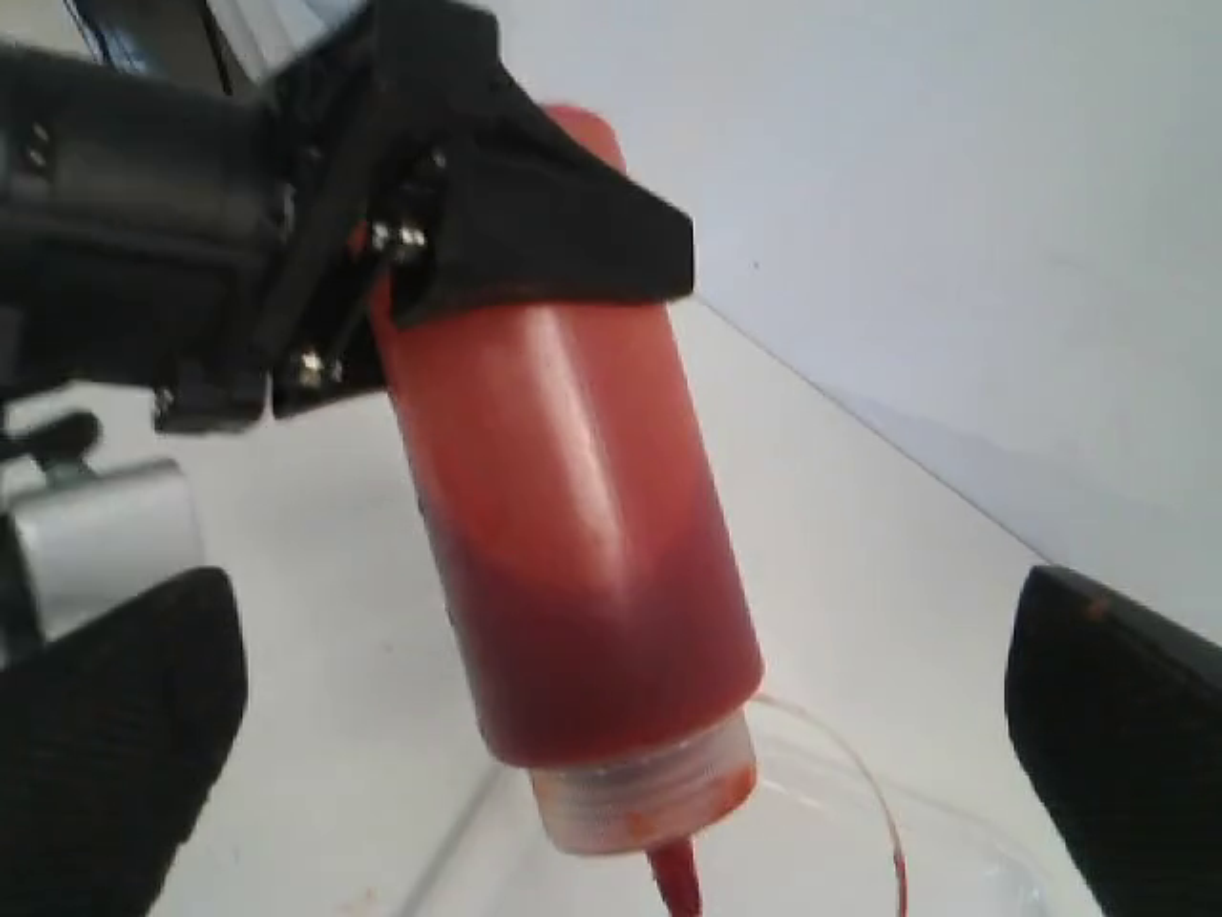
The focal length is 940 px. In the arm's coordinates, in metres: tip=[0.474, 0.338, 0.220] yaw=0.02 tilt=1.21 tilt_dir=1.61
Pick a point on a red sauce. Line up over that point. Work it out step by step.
Red sauce: at (602, 671)
Spot straight below the gripper: (621, 857)
Error right in the image ≈ -0.004 m
Error up in the image ≈ 0.021 m
Image right, in the arm's axes = (cos(yaw), sin(yaw)) = (cos(0.02), sin(0.02)) = (1.000, 0.020)
Image up, in the arm's axes = (-sin(yaw), cos(yaw)) = (-0.020, 1.000)
Move = error right × image right + error up × image up = -0.004 × (1.000, 0.020) + 0.021 × (-0.020, 1.000) = (-0.004, 0.021) m
Target = tip + move = (0.474, 0.338) + (-0.004, 0.021) = (0.470, 0.359) m
Length of the move = √((-0.004)² + 0.021²) = 0.021 m
Lined up before the move (within 0.02 m)? 0.021 ≥ 0.02, so no
